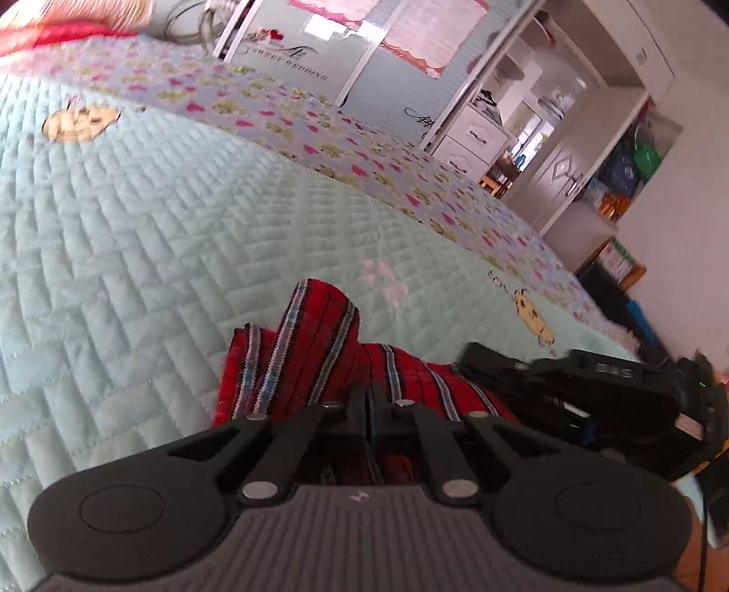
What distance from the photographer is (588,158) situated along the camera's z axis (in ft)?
5.97

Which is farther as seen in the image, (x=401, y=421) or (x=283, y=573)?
(x=401, y=421)

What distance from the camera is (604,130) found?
169.2 cm

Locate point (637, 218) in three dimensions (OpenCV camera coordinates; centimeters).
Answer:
(181.7, -64.1, 164.3)

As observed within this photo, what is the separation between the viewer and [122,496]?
0.05 meters

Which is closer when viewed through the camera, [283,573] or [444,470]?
[283,573]

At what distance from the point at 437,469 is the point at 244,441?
1.82 inches

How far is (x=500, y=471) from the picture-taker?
6.4 centimetres

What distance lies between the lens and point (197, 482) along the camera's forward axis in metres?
0.06

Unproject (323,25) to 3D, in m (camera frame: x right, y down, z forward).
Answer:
(-0.212, -1.503, 1.270)

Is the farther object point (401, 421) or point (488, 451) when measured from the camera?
point (401, 421)

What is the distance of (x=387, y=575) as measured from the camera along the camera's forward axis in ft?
0.14

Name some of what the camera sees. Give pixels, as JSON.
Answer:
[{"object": "bed", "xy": [137, 237]}, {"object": "red plaid cloth", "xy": [319, 360]}]

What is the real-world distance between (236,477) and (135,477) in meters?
0.02

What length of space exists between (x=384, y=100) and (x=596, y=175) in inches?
63.72

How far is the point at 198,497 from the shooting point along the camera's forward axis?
54mm

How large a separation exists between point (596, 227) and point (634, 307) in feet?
2.45

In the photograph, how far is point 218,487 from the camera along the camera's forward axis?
0.06 meters
